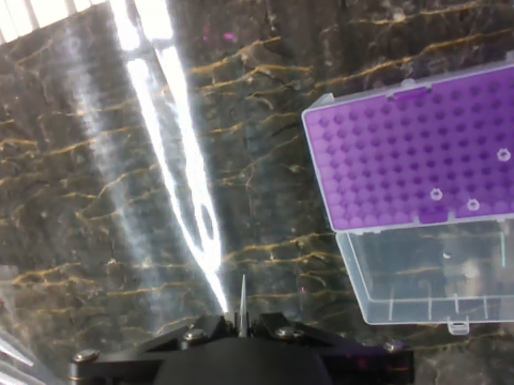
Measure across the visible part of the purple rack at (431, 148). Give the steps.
Actual size ≈ 8.2 cm
Opposite edges: (419, 83), (441, 222)
Size in the image = √((441 - 419)² + (222 - 83)²) = 141 px
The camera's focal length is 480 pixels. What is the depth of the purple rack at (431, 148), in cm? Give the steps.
Distance = focal length × actual size / size in the image = 480 × 8.2 / 141 = 27.9 cm
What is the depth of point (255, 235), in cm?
38.7
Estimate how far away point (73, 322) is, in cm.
51.1
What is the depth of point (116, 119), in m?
0.39
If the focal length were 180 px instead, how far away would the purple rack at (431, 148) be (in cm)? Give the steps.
Distance = focal length × actual size / size in the image = 180 × 8.2 / 141 = 10.5 cm
